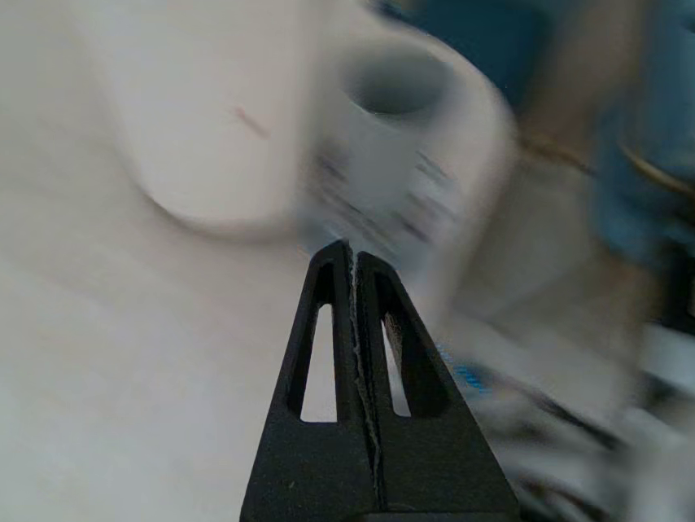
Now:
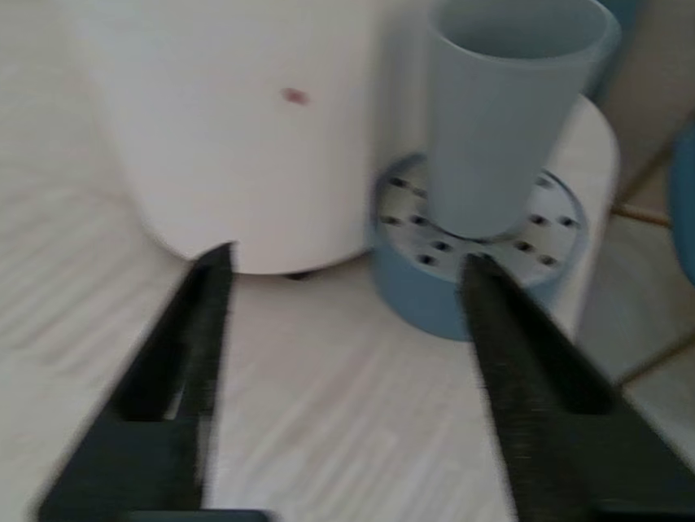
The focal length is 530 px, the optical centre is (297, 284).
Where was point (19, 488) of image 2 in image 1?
[51, 368]
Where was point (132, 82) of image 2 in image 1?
[131, 97]
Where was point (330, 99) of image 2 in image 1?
[270, 121]
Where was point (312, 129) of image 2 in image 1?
[257, 139]
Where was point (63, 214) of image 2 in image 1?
[63, 163]
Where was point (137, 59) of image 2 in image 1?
[136, 86]
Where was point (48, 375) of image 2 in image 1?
[64, 293]
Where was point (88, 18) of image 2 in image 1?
[101, 52]
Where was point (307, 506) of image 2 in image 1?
[242, 385]
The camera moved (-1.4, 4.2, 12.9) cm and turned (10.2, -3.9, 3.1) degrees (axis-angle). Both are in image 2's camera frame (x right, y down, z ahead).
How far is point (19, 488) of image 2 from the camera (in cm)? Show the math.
Same point in image 1: (51, 368)
Lens distortion: small
With the camera's turn undone = (51, 368) rotated by (-10.2, 3.9, -3.1) degrees = (91, 477)
Parallax in x = 91 - 19 = 72 px
Pixels from centre = 91 - 297 = -206 px
Depth = (focal length · move right - pixels from centre · move ahead) / parallax = (530 · (-1.4) - (-206) · 12.9) / 72 = (-742 - (-2657.4)) / 72 = 1915.4 / 72 = 26.6 cm
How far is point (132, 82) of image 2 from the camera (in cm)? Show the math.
Same point in image 1: (131, 97)
Lens distortion: small
With the camera's turn undone = (131, 97) rotated by (-10.2, 3.9, -3.1) degrees = (169, 208)
Parallax in y = 208 - 82 = 126 px
Pixels from centre = 208 - 284 = -76 px
Depth = (focal length · move down - pixels from centre · move ahead) / parallax = (530 · 4.2 - (-76) · 12.9) / 126 = (2226 - (-980.4)) / 126 = 3206.4 / 126 = 25.4 cm
